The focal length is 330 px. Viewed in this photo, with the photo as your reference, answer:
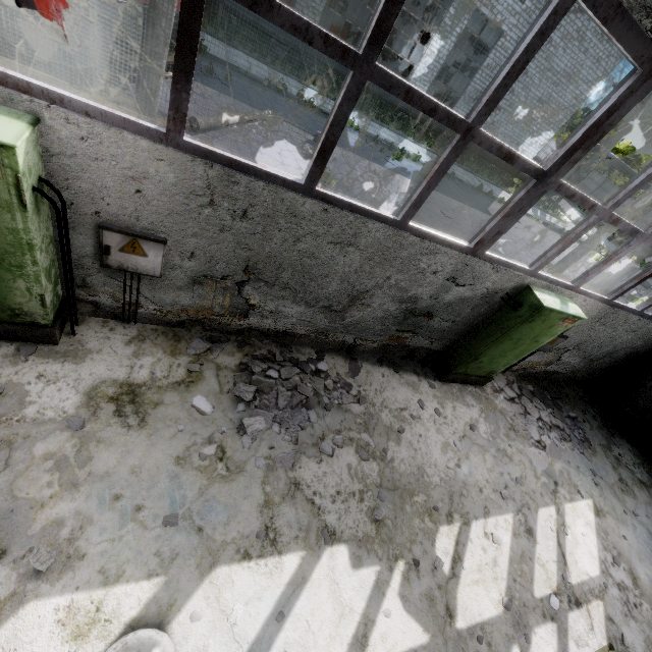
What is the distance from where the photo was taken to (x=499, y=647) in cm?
412

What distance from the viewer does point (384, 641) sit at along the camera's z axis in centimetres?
361

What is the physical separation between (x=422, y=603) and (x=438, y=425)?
2.73 meters

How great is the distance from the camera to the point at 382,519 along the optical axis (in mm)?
4461

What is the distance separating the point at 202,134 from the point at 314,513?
9.59m

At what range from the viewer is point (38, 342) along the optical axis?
385 cm

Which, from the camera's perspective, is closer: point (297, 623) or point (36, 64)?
point (297, 623)

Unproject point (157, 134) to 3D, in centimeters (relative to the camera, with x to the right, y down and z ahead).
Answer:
(-148, -168, 286)

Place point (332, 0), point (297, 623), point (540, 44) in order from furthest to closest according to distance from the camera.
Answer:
point (332, 0) → point (297, 623) → point (540, 44)

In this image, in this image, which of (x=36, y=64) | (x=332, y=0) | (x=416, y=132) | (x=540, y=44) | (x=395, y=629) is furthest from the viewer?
(x=332, y=0)

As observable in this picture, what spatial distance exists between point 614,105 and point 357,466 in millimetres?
5212

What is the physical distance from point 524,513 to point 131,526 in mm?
6034

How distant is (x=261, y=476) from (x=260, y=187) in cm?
339

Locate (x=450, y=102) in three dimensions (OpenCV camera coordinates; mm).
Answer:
(10390, -18617, 27141)

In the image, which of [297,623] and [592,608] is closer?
[297,623]

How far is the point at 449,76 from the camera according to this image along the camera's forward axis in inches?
1091

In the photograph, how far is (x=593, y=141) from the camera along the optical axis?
365cm

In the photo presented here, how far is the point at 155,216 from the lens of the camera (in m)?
3.40

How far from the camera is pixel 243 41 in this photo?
1600 centimetres

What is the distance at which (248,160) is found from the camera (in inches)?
127

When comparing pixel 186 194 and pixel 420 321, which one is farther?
pixel 420 321

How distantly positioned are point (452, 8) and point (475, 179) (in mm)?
10610

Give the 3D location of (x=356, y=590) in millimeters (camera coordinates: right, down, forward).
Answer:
(349, 3074, 3791)
